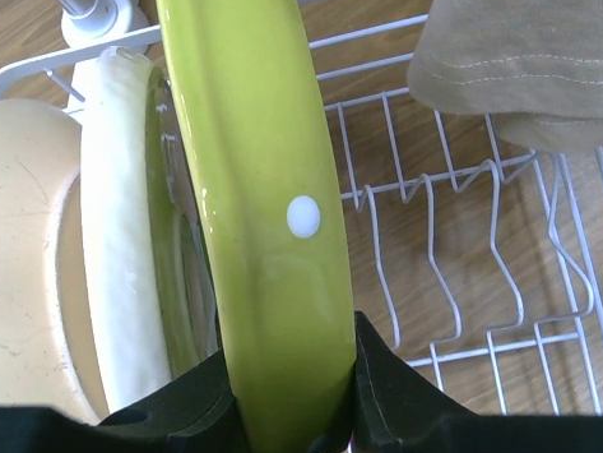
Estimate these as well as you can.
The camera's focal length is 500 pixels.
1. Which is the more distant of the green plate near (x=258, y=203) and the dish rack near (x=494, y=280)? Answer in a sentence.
The dish rack sits farther back.
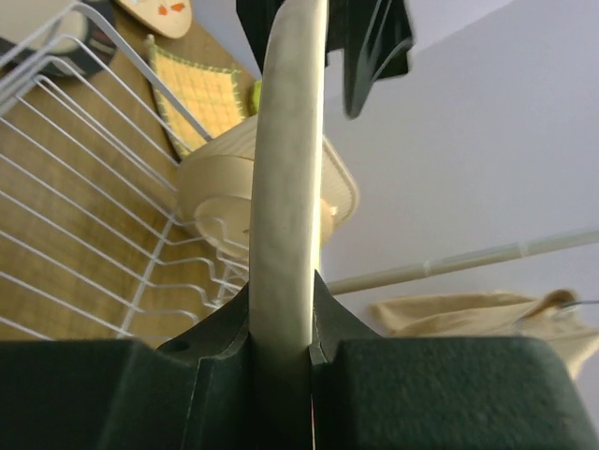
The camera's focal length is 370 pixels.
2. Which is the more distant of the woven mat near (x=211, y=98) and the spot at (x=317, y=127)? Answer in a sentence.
The woven mat near (x=211, y=98) sits farther back.
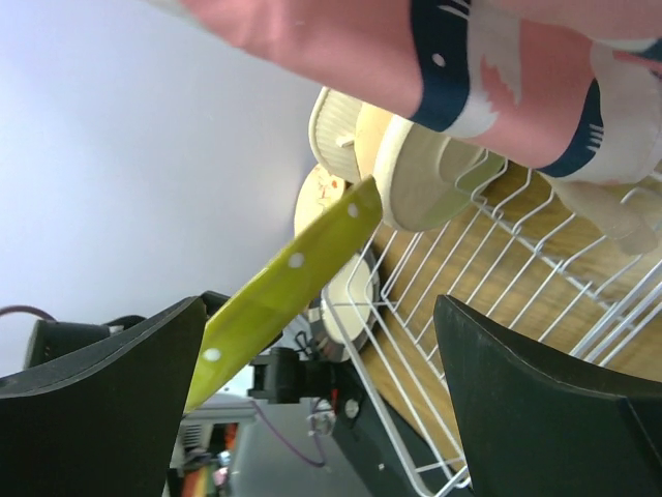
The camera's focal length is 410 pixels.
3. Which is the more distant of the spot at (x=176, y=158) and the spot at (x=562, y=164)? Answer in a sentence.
The spot at (x=176, y=158) sits farther back.
